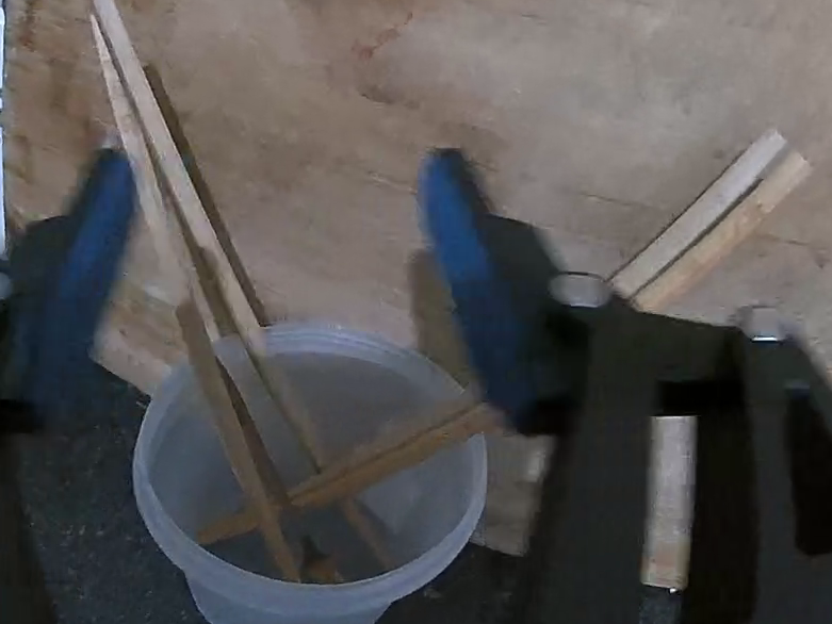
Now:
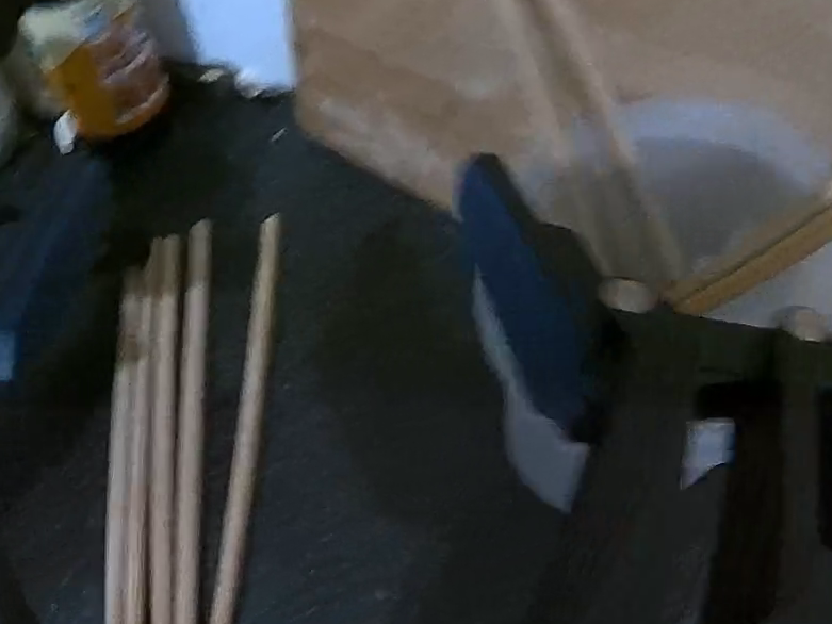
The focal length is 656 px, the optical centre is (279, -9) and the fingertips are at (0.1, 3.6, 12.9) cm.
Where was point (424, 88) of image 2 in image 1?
[114, 283]
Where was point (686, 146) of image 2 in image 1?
[327, 359]
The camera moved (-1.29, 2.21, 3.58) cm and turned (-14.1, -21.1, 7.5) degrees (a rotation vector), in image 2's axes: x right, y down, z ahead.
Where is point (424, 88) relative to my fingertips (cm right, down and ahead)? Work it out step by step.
Same point in image 1: (114, 283)
Lens distortion: too large to triangulate
Depth ≈ 24.7 cm
Right of the camera ≈ 5.6 cm
Down from the camera ≈ 3.8 cm
From the fingertips = (right, down, depth) - fingertips = (5.6, 3.8, 24.7) - (0.1, 3.6, 12.9) = (5.5, 0.2, 11.8) cm
Between the fingers? no
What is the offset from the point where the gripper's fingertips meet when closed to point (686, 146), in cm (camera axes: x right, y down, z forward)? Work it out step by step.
Same point in image 1: (327, 359)
Lens distortion: too large to triangulate
Depth ≈ 14.6 cm
Right of the camera ≈ 10.8 cm
Down from the camera ≈ 4.1 cm
From the fingertips = (right, down, depth) - fingertips = (10.8, 4.1, 14.6) - (0.1, 3.6, 12.9) = (10.7, 0.5, 1.7) cm
Between the fingers? no
